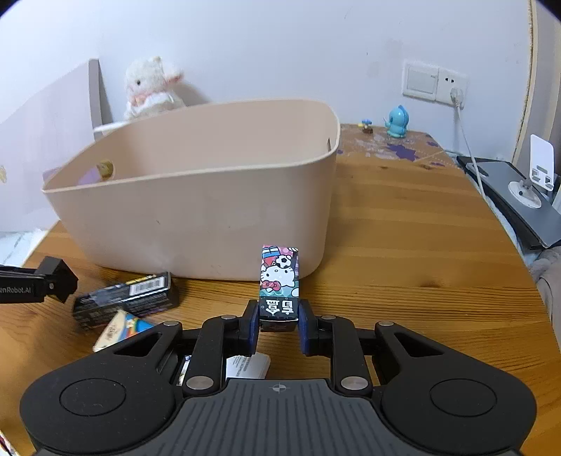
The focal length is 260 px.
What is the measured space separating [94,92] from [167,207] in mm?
674

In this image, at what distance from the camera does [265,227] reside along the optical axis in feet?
0.575

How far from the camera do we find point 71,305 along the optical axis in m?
0.222

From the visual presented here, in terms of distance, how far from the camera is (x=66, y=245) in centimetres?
30.3

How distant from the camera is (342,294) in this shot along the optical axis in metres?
0.220

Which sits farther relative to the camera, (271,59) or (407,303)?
(271,59)

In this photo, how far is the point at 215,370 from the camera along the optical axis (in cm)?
6.3

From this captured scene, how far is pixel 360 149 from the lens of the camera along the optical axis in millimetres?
442

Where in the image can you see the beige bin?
(196, 196)

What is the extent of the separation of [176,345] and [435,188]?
391 millimetres

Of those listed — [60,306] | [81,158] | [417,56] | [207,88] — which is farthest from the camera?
[207,88]

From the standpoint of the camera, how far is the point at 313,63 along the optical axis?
0.472 meters

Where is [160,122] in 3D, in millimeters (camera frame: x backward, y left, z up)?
(-315, 167, 175)

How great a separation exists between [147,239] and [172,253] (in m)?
0.024

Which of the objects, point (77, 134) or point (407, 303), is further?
point (77, 134)

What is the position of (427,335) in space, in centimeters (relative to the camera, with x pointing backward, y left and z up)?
(-18.0, -12.1, -7.2)

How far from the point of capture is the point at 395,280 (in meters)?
0.226

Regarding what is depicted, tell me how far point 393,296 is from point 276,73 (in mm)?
531
